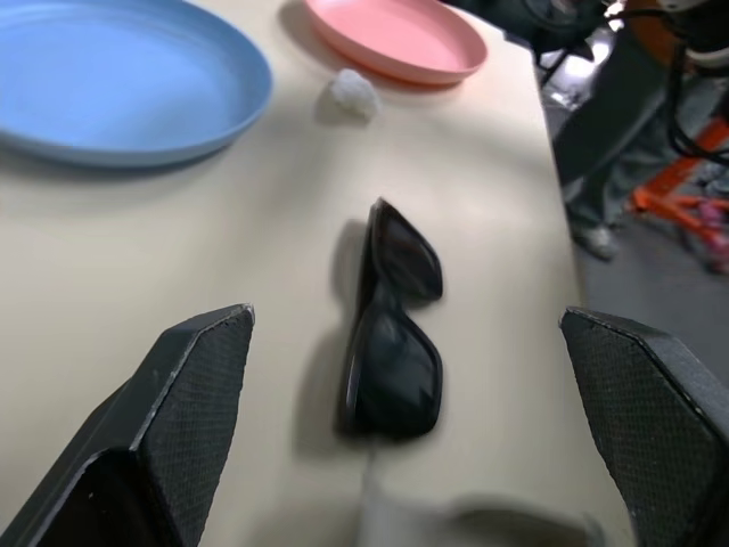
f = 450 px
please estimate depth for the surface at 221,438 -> ~8.3 cm
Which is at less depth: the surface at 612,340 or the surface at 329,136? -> The surface at 612,340
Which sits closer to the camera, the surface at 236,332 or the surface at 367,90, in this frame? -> The surface at 236,332
